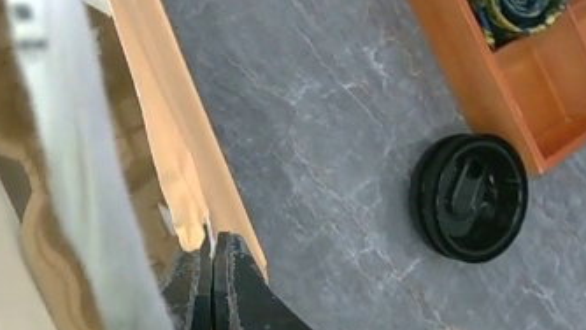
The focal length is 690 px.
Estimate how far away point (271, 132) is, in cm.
46.3
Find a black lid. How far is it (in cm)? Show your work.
Location: (467, 197)
Edge pixels: (468, 136), (468, 262)
Size in the image = 262 − 136 = 126 px
Real size ≈ 8.7 cm
Distance = focal length × real size / size in the image = 690 × 8.7 / 126 = 47.6 cm
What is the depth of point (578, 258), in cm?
54.1
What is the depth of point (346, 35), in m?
0.491
